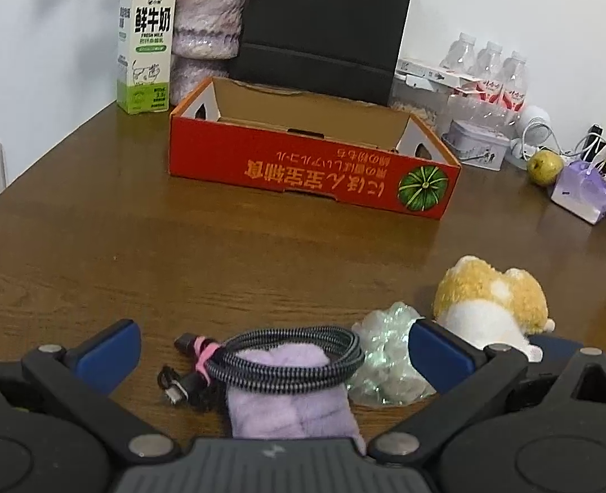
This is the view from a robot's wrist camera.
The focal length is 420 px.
A string stretched from the spot at column 23, row 235 to the spot at column 113, row 218 would measure 8.8 centimetres.
Ranking the spot at column 452, row 29 and the spot at column 113, row 218 by depth, the farther comes out as the spot at column 452, row 29.
Seen from the camera, the spot at column 436, row 104 lies at a depth of 68.5 centimetres.
The nearer to the camera, of the spot at column 23, row 235 and the spot at column 387, row 91, is the spot at column 23, row 235.
